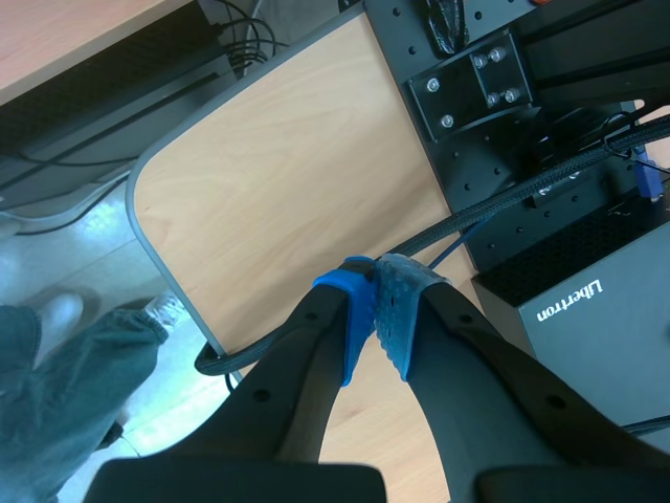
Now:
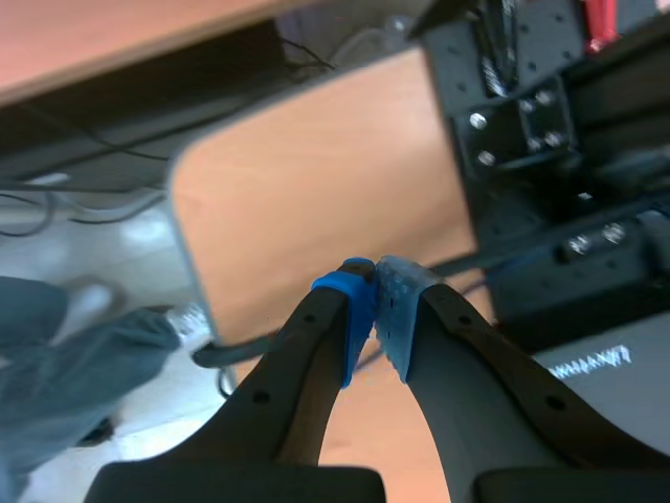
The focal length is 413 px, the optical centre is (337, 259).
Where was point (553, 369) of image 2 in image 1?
[538, 313]
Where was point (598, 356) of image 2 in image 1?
[576, 294]
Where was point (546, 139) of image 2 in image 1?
[503, 94]
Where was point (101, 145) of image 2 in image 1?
[29, 163]
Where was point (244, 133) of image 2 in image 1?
[196, 139]
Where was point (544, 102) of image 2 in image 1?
[496, 58]
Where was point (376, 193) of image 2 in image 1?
[344, 174]
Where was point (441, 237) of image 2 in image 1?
[414, 205]
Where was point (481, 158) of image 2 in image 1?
[442, 122]
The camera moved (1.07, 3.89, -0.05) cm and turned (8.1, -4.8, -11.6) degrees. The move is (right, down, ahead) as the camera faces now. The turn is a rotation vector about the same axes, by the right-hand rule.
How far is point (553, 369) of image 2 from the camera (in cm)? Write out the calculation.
In image 1: (538, 313)
Lens distortion: small
Corrected for the turn = (538, 313) rotated by (-8.1, 4.8, 11.6) degrees = (568, 425)
Disparity in y = 425 − 369 = 56 px
Pixels from centre = 425 − 259 = 166 px
Depth = (focal length × move down − pixels from centre × move ahead) ÷ disparity = (413 × 3.89 − 166 × (-0.05)) ÷ 56 = (1606.57 − (-8.3)) ÷ 56 = 1614.87 ÷ 56 = 28.8 cm
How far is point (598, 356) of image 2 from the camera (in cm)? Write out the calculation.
In image 1: (576, 294)
Lens distortion: small
Corrected for the turn = (576, 294) rotated by (-8.1, 4.8, 11.6) degrees = (614, 413)
Disparity in y = 413 − 356 = 57 px
Pixels from centre = 413 − 259 = 154 px
Depth = (focal length × move down − pixels from centre × move ahead) ÷ disparity = (413 × 3.89 − 154 × (-0.05)) ÷ 57 = (1606.57 − (-7.7)) ÷ 57 = 1614.27 ÷ 57 = 28.3 cm
